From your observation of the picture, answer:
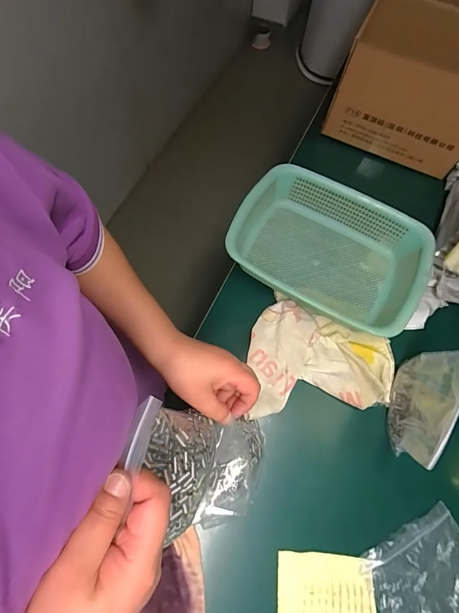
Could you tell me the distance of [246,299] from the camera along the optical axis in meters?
0.597

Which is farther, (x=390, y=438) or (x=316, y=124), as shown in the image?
(x=316, y=124)

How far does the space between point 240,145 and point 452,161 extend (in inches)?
61.95

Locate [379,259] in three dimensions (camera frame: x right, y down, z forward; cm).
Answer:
(25.8, -8.4, 59.9)

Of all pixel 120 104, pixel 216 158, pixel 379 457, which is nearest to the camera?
pixel 379 457

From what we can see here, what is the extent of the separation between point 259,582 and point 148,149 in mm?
1968

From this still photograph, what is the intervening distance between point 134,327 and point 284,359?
272 mm

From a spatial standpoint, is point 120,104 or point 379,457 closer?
point 379,457

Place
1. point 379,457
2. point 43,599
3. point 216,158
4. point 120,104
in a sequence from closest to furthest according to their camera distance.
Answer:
point 43,599 → point 379,457 → point 120,104 → point 216,158

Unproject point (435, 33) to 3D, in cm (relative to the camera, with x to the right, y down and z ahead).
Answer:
(38.6, -51.6, 62.8)

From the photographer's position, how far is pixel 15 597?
0.172 metres

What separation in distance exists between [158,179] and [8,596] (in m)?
2.172

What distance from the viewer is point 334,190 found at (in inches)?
22.79

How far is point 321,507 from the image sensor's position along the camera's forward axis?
19.43 inches

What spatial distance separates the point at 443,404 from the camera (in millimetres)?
417

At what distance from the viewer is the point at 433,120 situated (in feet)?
1.921

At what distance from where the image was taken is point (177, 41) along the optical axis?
138.7cm

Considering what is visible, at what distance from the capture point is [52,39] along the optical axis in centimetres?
143.0

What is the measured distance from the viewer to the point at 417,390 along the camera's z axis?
478mm

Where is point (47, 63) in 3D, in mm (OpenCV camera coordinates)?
(-863, -1158, 1512)

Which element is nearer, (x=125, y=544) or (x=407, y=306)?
(x=125, y=544)

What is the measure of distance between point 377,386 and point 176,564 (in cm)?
36.0

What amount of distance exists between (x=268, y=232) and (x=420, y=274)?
25.4cm
